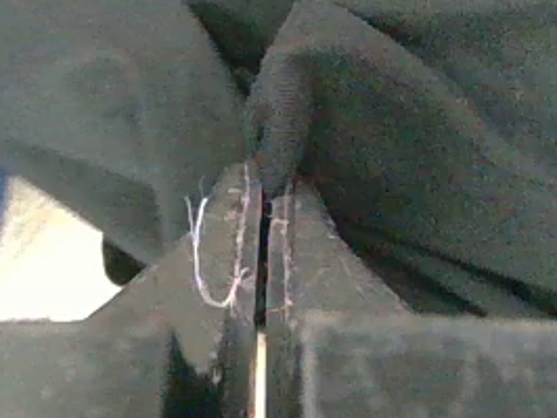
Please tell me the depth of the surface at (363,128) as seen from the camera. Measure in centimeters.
It's about 14.1 centimeters away.
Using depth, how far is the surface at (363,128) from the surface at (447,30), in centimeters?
Roughly 2.4 centimeters in a straight line.
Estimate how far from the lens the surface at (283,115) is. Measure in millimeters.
Depth: 134 millimeters.
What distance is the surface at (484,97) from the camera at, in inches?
It's roughly 5.7 inches from the lens.
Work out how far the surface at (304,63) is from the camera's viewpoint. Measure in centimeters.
Its depth is about 13.7 centimeters.
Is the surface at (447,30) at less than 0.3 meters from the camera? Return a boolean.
true
